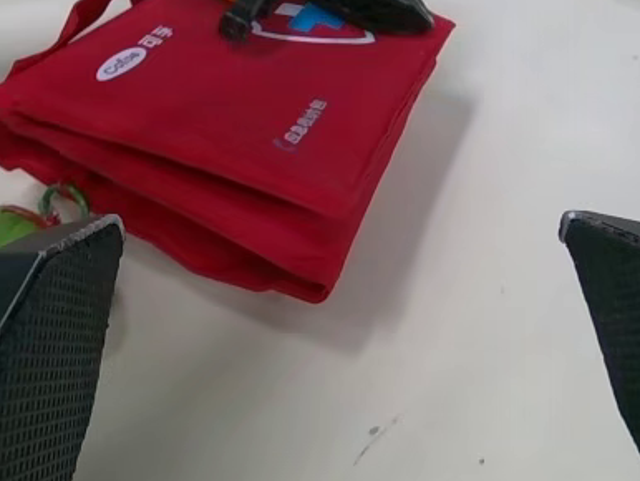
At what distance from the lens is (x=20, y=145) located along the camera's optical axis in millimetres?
258

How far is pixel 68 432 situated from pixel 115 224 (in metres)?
0.033

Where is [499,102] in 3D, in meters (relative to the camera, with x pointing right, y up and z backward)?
(0.110, 0.085, -0.397)

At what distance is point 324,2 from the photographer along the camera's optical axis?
30.9 centimetres

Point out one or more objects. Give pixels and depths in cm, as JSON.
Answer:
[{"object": "pouch", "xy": [237, 118], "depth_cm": 25.7}]

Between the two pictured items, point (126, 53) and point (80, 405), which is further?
point (126, 53)

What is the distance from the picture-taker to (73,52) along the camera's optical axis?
0.877 ft

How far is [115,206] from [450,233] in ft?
0.521

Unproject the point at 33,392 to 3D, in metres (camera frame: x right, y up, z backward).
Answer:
(-0.031, -0.016, -0.067)

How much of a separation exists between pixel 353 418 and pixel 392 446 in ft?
0.055

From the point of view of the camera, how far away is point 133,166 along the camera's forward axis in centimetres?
24.1

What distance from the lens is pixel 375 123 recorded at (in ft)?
0.888

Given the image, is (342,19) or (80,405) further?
(342,19)

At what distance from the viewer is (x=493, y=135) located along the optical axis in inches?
14.74

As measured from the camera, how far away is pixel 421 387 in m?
0.258

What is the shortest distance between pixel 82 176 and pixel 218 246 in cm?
6.4

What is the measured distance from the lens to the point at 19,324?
2.55 inches
